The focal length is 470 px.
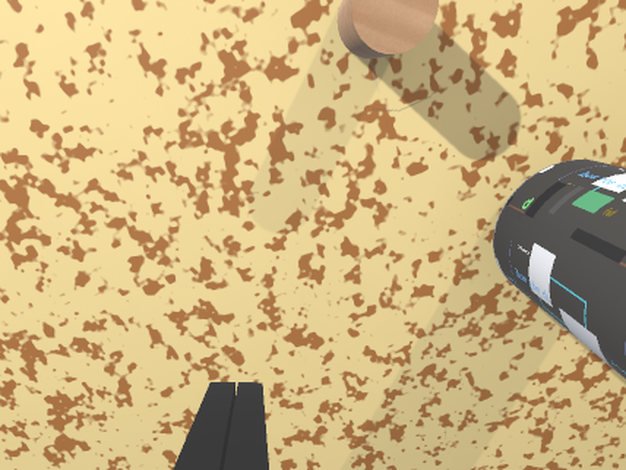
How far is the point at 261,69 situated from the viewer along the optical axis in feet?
0.670

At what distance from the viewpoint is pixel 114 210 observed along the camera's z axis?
21.6cm

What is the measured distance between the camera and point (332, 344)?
0.246 m

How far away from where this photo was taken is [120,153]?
209 millimetres

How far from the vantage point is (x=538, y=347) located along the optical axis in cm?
25.7

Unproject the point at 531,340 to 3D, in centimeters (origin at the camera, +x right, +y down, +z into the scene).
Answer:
(11.5, 5.7, 25.5)

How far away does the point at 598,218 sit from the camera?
17.1cm

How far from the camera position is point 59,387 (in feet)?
0.790

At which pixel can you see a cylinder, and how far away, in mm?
(389, 8), 167 mm

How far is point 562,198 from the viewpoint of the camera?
19.5 cm
